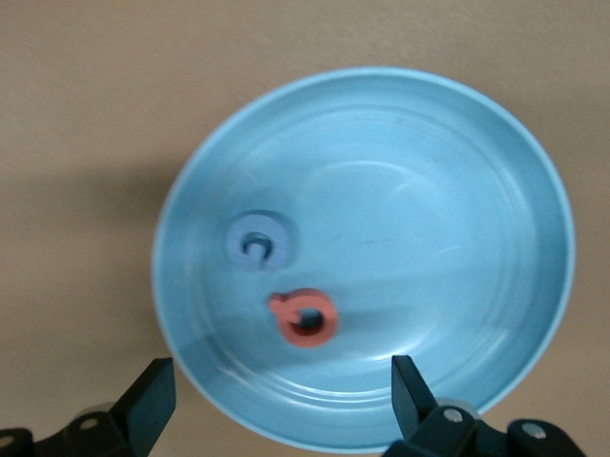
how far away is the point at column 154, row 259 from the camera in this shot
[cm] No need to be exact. Around 16 cm.
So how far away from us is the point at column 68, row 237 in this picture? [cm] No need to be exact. Around 19 cm.
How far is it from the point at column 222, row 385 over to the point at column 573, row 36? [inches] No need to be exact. Around 9 in.
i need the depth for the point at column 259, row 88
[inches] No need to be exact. Around 7 in.
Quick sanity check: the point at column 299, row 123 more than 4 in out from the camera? Yes.
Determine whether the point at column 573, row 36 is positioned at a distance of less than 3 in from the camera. No.
